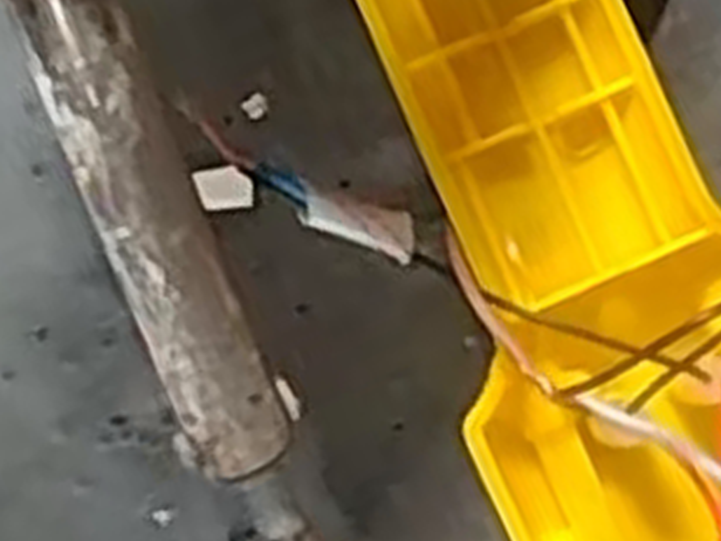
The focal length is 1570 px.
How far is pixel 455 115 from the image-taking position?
0.786ft

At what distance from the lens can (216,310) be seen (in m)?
0.191

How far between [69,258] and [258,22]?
0.173 ft

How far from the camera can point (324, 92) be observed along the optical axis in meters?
0.279

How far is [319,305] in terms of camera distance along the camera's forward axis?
0.893 ft

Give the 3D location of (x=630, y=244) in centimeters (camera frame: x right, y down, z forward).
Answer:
(4.2, -0.4, 24.4)

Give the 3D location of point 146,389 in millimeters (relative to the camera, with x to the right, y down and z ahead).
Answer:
(-35, 20, 273)

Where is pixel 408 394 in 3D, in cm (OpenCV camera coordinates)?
(0.8, 2.1, 26.8)

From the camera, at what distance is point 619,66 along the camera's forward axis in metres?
0.239

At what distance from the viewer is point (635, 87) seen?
23.9 centimetres

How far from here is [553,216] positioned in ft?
0.806

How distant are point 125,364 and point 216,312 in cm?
8.7

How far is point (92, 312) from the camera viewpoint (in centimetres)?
27.6

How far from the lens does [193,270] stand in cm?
18.7
